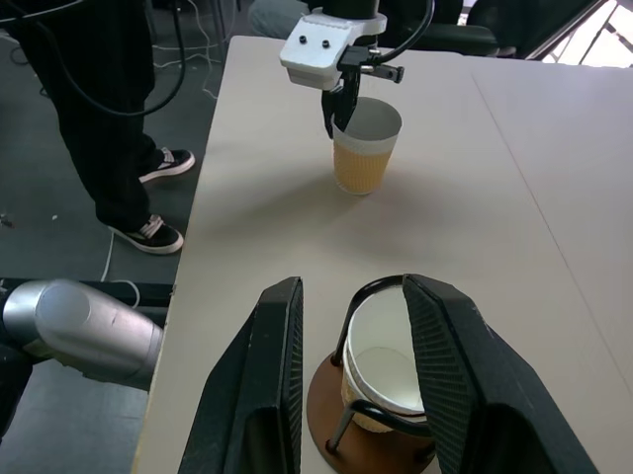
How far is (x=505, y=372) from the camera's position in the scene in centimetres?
6.3

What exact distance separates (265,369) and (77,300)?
416 millimetres

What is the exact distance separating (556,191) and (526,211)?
64 millimetres

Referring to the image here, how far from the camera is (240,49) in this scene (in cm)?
58.9

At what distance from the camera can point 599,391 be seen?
0.317 meters

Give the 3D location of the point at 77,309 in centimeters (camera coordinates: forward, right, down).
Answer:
(39.9, -24.3, 7.5)

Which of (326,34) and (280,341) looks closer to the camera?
(280,341)

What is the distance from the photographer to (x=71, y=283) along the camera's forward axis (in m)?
0.411

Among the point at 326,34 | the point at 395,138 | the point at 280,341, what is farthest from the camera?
the point at 395,138

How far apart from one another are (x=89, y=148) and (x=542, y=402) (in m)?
1.102

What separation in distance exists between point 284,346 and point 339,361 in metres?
0.230

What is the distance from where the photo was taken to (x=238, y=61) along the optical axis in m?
0.569

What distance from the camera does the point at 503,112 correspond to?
560 mm

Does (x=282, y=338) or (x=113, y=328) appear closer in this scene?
(x=282, y=338)

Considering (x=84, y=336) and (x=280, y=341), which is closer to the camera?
(x=280, y=341)

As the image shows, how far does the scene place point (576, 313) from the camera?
359mm

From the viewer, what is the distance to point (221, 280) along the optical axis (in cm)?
34.4

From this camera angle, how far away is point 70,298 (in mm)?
399

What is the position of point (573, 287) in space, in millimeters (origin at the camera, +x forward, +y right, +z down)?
(378, 255, 49)

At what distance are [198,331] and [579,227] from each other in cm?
41.5

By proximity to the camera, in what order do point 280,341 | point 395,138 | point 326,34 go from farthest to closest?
point 395,138 → point 326,34 → point 280,341

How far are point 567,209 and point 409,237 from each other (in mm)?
205

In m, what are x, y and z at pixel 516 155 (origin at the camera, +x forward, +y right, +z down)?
(0.500, 0.264, -0.106)
